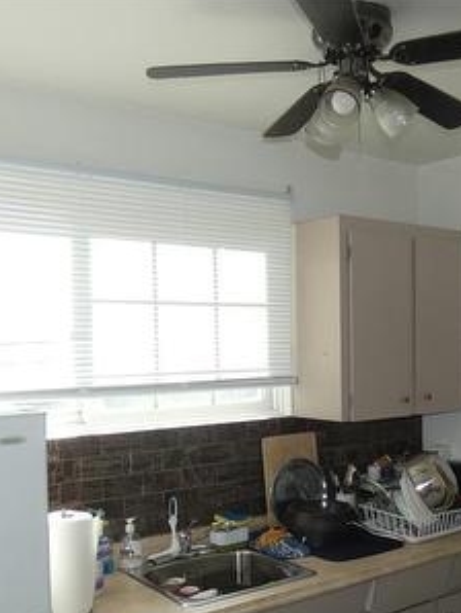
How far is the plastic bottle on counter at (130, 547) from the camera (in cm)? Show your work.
Endpoints: (129, 517), (132, 572)
Physical span ≈ 19.6 cm
Span in pixels = √((132 − 129)² + (572 − 517)²) = 55 px
Focal length ≈ 700 px
Distance = focal length × physical span ÷ span in pixels = 700 × 19.6 ÷ 55 = 249.5 cm
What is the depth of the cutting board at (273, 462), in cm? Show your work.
Endpoints: (272, 435), (272, 518)
Physical span ≈ 35.3 cm
Span in pixels = 518 − 435 = 83 px
Distance = focal length × physical span ÷ span in pixels = 700 × 35.3 ÷ 83 = 297.7 cm
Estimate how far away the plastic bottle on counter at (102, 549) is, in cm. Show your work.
Endpoints: (99, 508), (102, 588)
Physical span ≈ 26.7 cm
Span in pixels = √((102 − 99)² + (588 − 508)²) = 80 px
Distance = focal length × physical span ÷ span in pixels = 700 × 26.7 ÷ 80 = 233.6 cm
